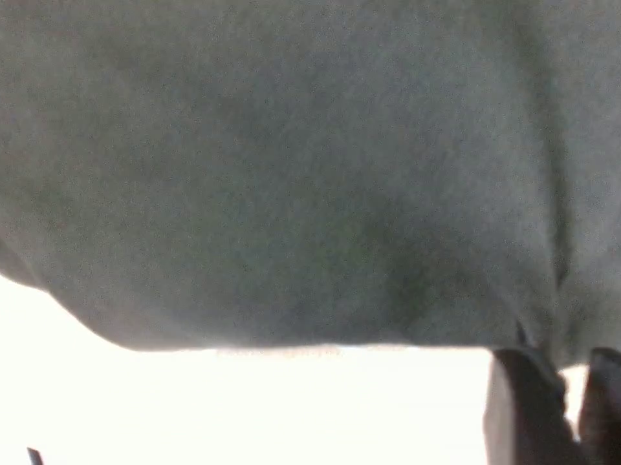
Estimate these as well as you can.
Along the camera's viewing axis, the point at (351, 276) is 0.132 m out.
The distance between the lens and the point at (22, 71) is 0.118 m.
The 3D distance between the point at (44, 319) and the point at (4, 166) comes to 0.050 m.
The camera is separated from the point at (44, 319) by 0.160 m.
In the real scene, the point at (351, 276) and the point at (22, 71) are separated by 0.079 m, point to point.
